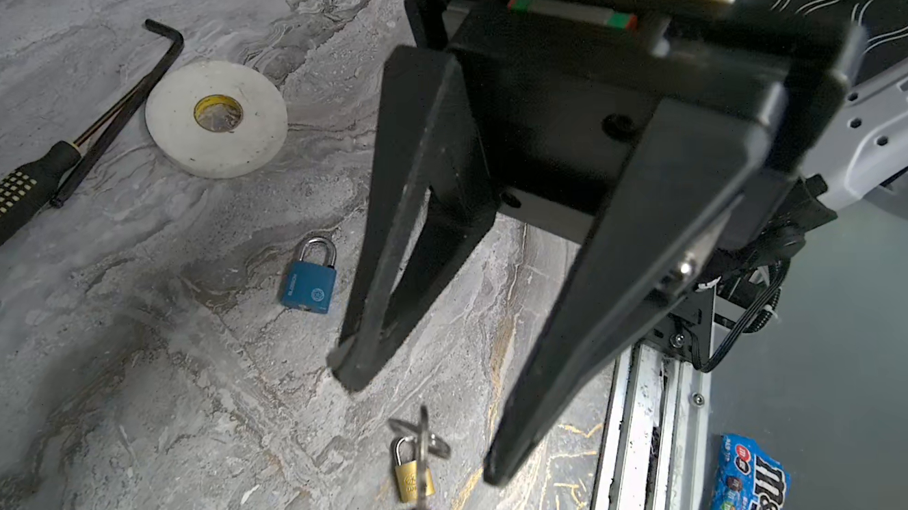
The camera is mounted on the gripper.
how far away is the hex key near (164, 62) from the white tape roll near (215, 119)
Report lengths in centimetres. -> Roughly 7.6 centimeters.
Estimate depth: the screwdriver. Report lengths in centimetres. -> The camera is 33.8 centimeters from the screwdriver.
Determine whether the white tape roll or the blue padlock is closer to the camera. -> Should be the blue padlock.
